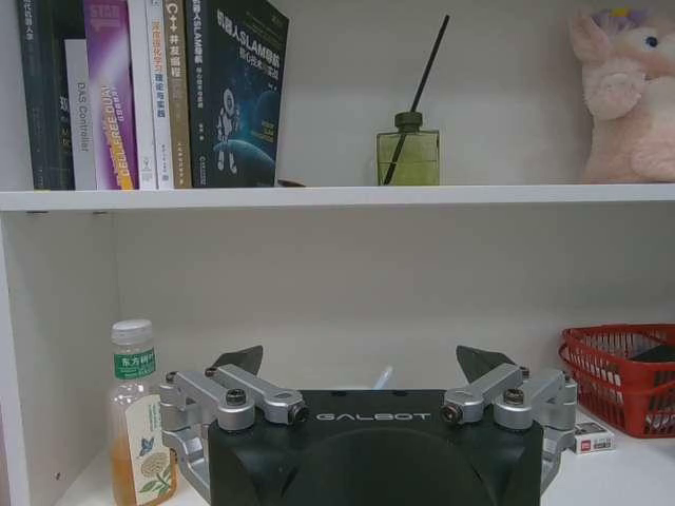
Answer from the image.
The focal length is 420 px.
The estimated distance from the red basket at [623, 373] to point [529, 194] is 31.9 cm.
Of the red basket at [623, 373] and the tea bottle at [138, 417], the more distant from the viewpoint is the red basket.
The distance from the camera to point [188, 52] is 43.6 cm.
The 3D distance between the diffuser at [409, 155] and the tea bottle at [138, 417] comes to 47.5 cm.
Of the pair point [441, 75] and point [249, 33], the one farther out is point [441, 75].
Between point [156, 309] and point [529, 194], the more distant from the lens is point [156, 309].
